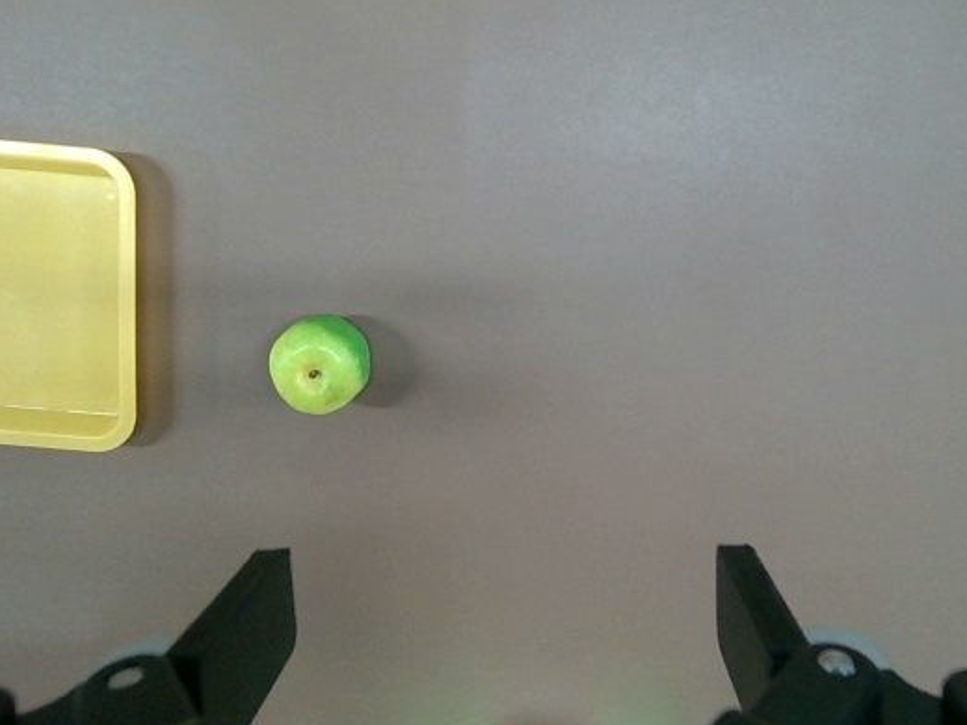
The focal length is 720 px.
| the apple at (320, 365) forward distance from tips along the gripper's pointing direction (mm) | 412 |
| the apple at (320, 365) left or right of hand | left |
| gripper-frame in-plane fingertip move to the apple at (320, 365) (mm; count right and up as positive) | (-171, -42) |
